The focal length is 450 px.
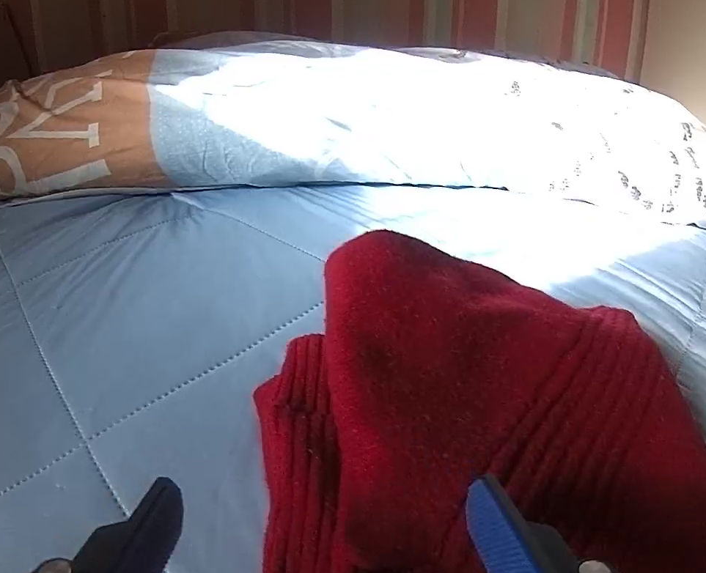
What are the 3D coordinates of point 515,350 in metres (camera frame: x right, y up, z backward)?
(0.070, -0.026, -0.186)

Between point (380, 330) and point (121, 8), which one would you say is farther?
point (121, 8)

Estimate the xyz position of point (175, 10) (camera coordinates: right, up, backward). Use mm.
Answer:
(-545, 930, -1196)

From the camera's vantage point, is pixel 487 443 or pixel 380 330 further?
pixel 380 330

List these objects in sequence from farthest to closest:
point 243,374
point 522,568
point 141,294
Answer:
point 141,294
point 243,374
point 522,568

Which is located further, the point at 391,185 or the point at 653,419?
the point at 391,185

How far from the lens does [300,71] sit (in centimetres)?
53.9

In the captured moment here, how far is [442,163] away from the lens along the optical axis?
0.55 m

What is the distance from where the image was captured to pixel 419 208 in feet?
1.68

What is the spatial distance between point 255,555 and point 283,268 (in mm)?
256

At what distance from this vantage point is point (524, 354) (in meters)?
0.18

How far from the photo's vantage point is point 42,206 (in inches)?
20.27

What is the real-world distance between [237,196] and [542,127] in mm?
407

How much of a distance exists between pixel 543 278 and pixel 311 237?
22.6 cm

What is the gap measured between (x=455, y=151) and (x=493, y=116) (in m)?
0.08

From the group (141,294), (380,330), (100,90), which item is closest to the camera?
(380,330)

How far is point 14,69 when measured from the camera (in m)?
1.12

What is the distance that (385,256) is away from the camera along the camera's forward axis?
212 millimetres

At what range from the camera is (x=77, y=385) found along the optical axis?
0.27 m

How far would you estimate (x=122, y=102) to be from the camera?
0.51 metres

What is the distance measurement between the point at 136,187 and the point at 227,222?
0.17 metres

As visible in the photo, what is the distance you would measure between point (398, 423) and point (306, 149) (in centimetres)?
44.3

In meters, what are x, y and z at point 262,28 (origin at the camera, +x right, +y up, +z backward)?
(-0.269, 0.842, -1.262)
